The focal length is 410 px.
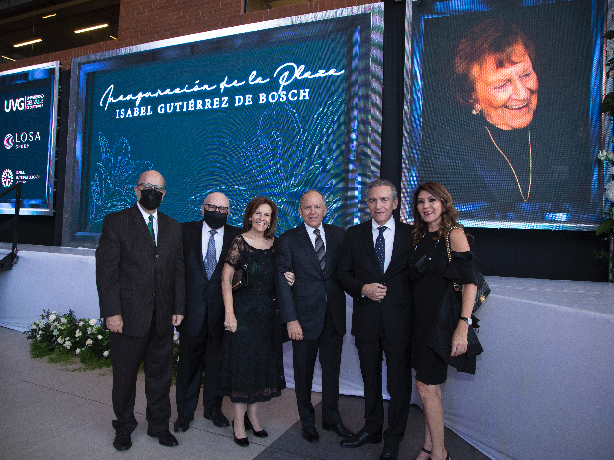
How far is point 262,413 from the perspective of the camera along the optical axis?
306cm

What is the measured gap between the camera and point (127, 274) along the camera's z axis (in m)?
2.45

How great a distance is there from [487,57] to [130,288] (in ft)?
12.4

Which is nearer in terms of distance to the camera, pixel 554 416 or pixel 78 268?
pixel 554 416

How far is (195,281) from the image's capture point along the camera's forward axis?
2.79 m

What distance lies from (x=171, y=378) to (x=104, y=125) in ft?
13.7

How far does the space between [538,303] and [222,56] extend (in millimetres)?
4544

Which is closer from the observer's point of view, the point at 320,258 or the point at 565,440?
the point at 565,440

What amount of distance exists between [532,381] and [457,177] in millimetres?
2265

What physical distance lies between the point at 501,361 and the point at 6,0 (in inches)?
407

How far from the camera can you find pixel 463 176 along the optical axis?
4.03 m

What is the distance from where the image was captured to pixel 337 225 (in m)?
4.47

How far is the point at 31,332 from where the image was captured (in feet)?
15.2

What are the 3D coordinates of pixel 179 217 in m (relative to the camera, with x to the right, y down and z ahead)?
(-1.68, -0.16, 5.33)

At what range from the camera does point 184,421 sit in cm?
272

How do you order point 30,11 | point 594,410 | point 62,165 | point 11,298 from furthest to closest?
point 30,11 → point 62,165 → point 11,298 → point 594,410

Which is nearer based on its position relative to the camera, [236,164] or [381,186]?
[381,186]

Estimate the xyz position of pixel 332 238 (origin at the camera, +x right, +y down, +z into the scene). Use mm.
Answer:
(164, 56, 2679)

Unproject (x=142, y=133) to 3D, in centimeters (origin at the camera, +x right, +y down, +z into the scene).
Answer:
(-229, -135, 565)

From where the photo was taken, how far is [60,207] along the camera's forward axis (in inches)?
249

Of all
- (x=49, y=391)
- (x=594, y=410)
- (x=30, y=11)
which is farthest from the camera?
(x=30, y=11)

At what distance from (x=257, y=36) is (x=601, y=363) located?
15.4ft

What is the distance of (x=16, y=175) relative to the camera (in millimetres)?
6579
